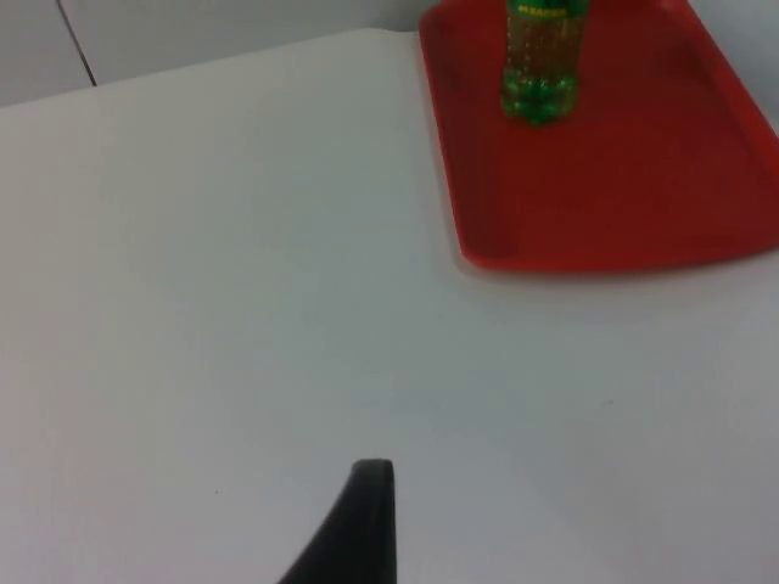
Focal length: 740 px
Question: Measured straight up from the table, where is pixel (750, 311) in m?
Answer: 0.000 metres.

